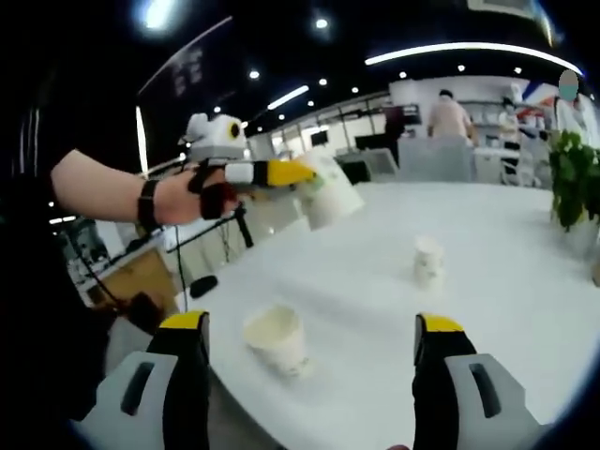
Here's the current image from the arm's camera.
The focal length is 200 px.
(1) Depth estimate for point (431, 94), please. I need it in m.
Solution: 3.182 meters.
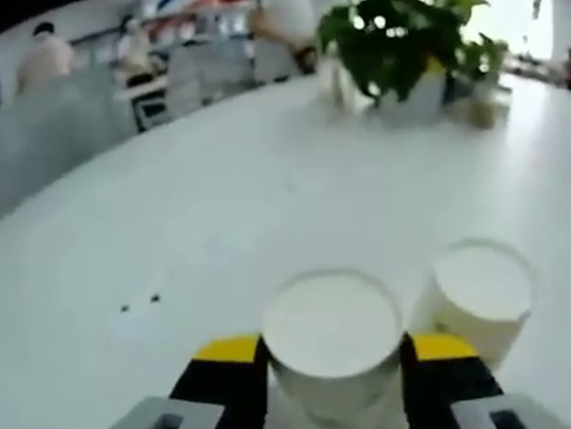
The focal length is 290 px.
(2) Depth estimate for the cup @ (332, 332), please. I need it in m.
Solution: 0.097 meters.
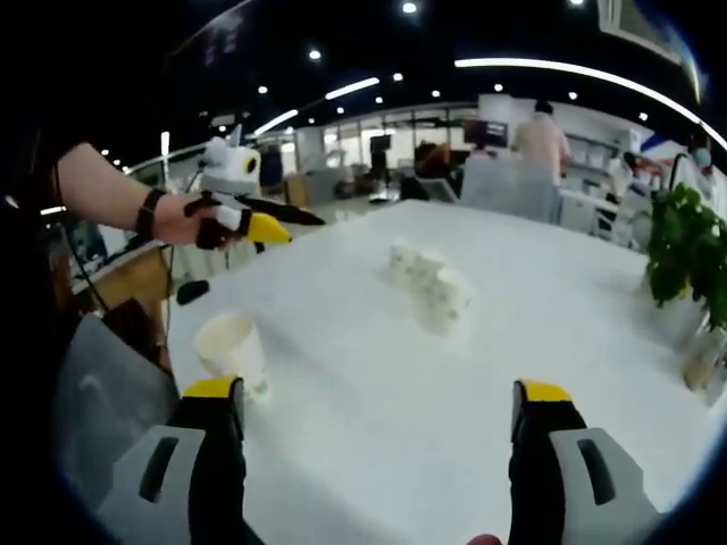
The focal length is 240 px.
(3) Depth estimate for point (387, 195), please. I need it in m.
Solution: 5.096 meters.
